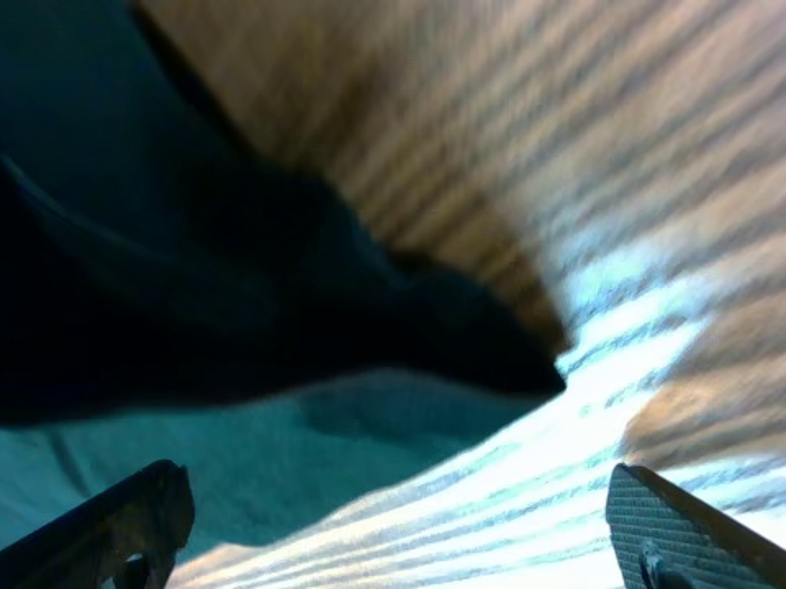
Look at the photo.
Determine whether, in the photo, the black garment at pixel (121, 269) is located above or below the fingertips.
In the photo, the black garment at pixel (121, 269) is above the fingertips.
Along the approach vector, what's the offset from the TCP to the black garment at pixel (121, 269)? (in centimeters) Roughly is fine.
About 4 centimeters along the axis.
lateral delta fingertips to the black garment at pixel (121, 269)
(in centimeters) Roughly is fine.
That's 6 centimeters left.
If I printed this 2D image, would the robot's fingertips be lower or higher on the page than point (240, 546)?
The robot's fingertips are higher in the 2D image.
